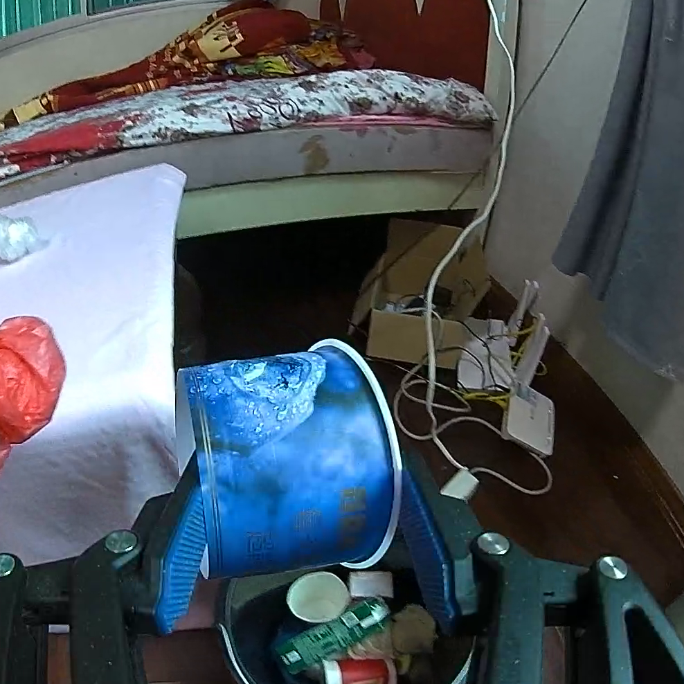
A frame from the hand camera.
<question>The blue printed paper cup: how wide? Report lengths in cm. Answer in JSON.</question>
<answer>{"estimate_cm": 5}</answer>
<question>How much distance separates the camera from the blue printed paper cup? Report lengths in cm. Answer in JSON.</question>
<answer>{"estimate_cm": 11}</answer>
